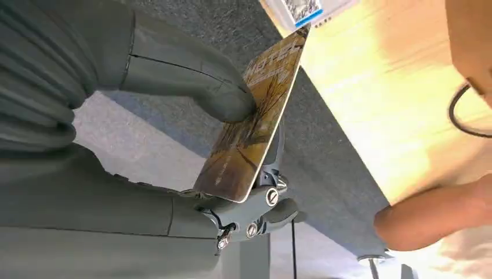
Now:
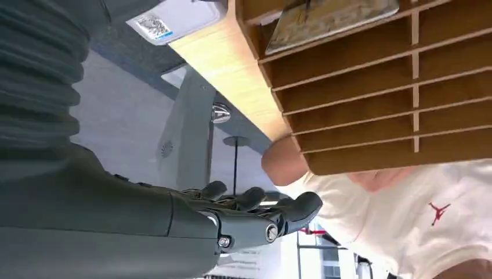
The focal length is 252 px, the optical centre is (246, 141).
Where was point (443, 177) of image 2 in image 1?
out of view
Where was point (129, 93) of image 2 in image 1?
[187, 168]
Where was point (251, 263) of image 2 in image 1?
out of view
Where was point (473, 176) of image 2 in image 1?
out of view
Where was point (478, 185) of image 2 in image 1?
out of view
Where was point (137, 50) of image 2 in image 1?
[198, 126]
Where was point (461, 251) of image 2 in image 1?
out of view
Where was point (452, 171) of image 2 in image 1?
out of view
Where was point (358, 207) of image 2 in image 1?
out of view
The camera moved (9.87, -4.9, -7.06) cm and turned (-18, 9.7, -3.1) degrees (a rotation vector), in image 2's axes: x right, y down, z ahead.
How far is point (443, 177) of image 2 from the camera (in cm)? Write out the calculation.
Match in image 1: out of view, so can't triangulate
Estimated depth ≈ 54.2 cm
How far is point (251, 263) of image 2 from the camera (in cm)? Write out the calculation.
Match in image 1: out of view, so can't triangulate
Estimated depth ≈ 429.4 cm
